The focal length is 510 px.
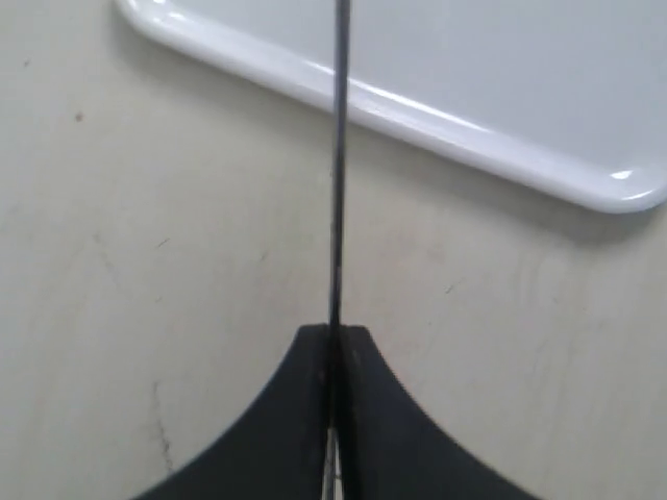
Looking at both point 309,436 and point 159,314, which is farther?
point 159,314

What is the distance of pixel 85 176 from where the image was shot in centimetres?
22.9

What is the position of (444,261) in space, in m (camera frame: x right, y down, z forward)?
(0.048, 0.015, 0.220)

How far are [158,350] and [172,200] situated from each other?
2.61 inches

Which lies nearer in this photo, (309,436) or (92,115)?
(309,436)

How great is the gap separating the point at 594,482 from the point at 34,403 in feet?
0.798

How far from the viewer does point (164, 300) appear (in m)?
0.227

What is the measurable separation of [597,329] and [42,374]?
0.241 metres

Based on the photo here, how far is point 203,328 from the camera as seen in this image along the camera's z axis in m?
0.226

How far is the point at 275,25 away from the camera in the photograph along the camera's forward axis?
22.4cm

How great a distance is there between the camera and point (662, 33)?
0.214 m

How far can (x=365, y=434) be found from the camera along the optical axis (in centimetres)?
7.4

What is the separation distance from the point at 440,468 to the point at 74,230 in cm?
21.0

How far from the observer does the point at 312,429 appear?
0.075m

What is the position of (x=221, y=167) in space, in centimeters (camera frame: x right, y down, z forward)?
(-4.9, -2.6, 22.6)

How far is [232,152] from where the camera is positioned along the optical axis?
225 mm

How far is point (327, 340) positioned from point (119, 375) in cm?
15.8

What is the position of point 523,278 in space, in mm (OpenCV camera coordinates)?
(81, 22, 219)

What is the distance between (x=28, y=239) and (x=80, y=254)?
25 mm

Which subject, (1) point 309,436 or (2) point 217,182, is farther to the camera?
(2) point 217,182

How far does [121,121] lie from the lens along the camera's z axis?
9.00 inches
